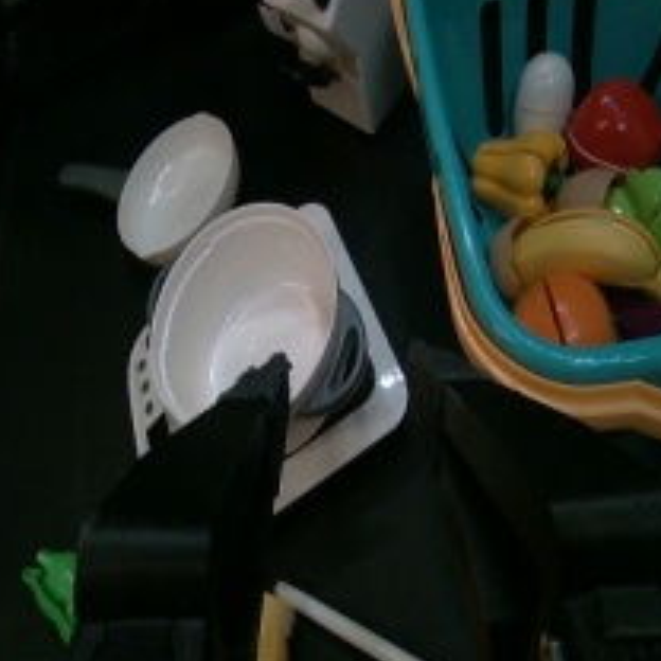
Is it the case that the basket at (602, 128) is closer to the camera than the spot at (579, 614)?
Nope.
Report the depth value at the white scale at (373, 395). Use a full sentence.
The estimated depth of the white scale at (373, 395) from the camera is 326 mm.
please estimate depth for the pot at (249, 303)
Use a full sentence.
The picture puts the pot at (249, 303) at a depth of 352 mm.
How far away from the viewer does the spot at (11, 293) sit? Use a full sentence.
From the lens, the spot at (11, 293) is about 492 mm away.
